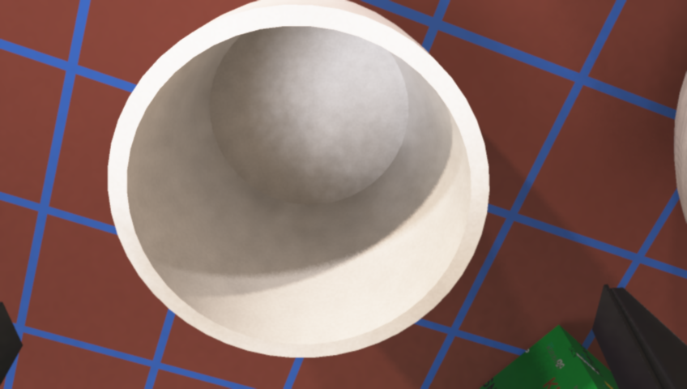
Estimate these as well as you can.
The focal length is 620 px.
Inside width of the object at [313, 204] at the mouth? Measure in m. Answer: 0.079
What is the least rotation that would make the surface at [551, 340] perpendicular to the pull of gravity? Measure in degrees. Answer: 90
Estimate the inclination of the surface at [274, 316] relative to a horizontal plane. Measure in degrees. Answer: 89
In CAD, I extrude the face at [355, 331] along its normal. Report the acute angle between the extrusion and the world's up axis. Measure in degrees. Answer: 88
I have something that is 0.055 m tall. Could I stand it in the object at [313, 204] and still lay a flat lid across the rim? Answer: Yes
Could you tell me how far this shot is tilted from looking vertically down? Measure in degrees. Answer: 22
